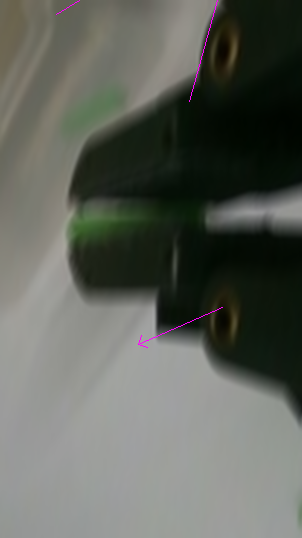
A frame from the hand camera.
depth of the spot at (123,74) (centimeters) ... 18
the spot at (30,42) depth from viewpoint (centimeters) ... 13
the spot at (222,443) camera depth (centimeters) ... 22
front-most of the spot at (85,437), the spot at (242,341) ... spot at (242,341)
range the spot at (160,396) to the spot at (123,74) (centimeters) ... 12
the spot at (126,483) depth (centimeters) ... 25
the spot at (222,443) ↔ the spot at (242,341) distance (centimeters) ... 16
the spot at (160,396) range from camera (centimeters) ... 23
